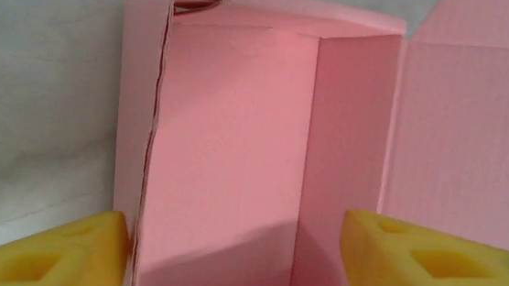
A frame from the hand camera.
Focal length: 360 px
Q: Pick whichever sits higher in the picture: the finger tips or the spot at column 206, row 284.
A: The finger tips
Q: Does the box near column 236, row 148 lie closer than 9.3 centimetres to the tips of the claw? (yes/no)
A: Yes
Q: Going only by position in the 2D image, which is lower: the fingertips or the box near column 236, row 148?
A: The fingertips
